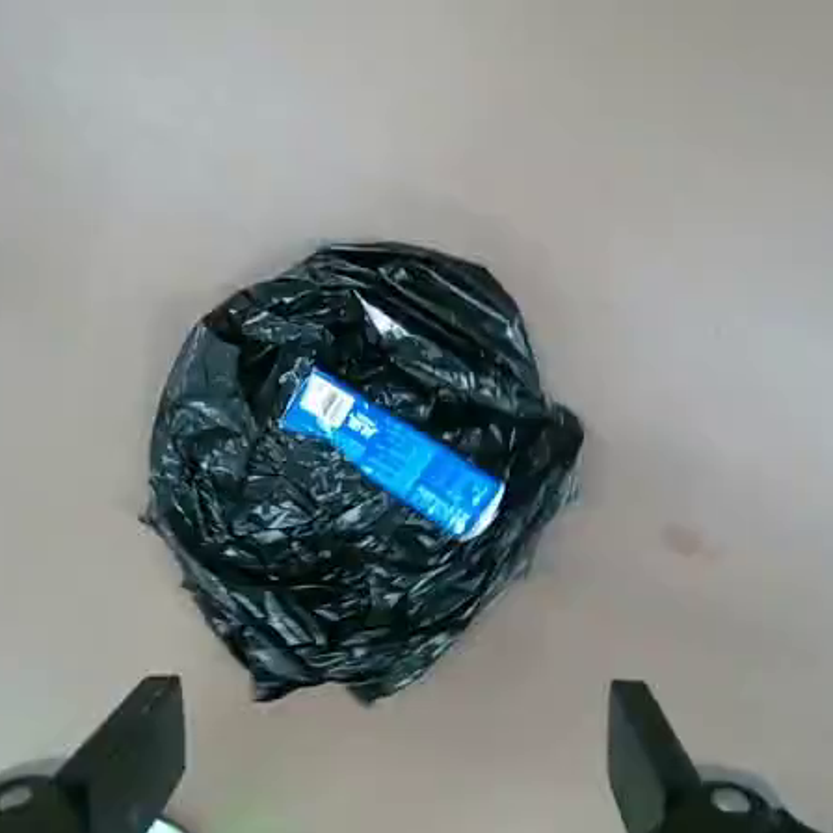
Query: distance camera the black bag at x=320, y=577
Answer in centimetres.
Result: 64.2
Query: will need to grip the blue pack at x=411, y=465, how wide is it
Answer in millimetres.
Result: 51
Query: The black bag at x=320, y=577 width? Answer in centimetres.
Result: 32.9
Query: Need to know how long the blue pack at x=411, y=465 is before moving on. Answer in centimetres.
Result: 18.5
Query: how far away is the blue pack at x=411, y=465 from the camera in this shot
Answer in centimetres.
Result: 56.4
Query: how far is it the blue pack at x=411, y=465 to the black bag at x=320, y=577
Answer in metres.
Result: 0.152
